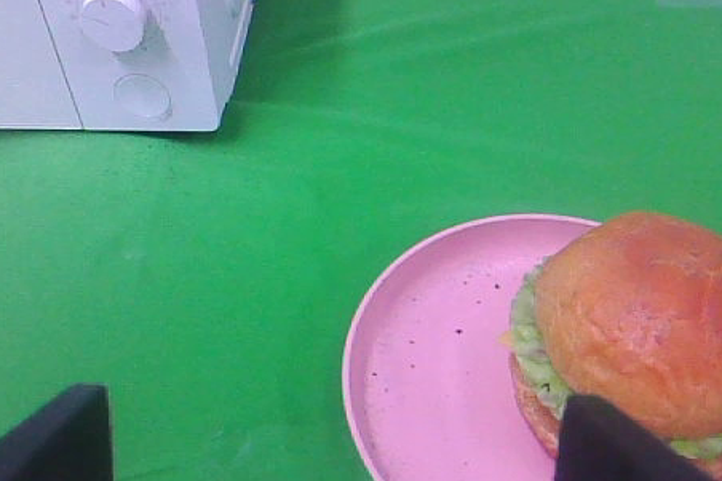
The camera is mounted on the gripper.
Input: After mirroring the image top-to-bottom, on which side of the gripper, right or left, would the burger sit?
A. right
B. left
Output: A
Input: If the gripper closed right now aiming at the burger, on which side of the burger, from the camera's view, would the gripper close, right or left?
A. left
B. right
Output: A
